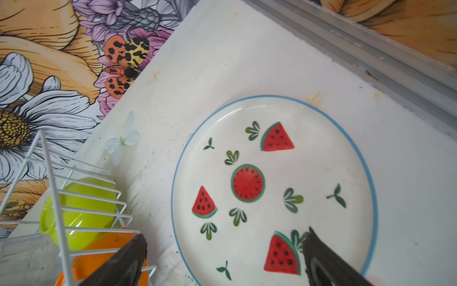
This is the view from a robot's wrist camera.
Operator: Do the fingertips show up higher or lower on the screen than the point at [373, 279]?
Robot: higher
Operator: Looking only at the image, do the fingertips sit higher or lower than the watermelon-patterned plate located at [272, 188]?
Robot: lower
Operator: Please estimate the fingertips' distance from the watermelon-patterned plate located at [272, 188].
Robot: 3.6 inches
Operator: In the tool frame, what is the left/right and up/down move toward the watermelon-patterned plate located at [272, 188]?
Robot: right 2.1 inches; down 0.8 inches
